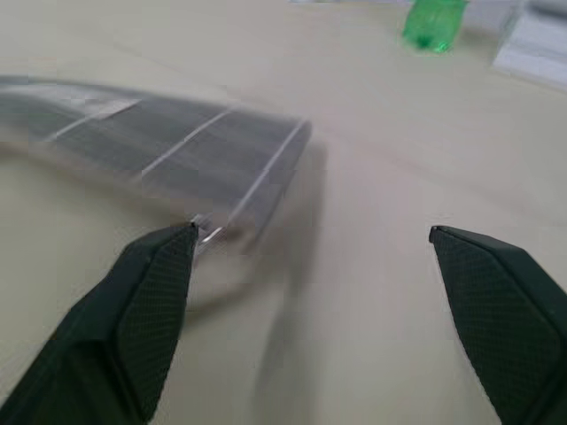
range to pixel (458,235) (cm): 9
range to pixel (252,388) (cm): 13
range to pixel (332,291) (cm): 16
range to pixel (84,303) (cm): 6
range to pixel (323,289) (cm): 16
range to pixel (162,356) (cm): 7
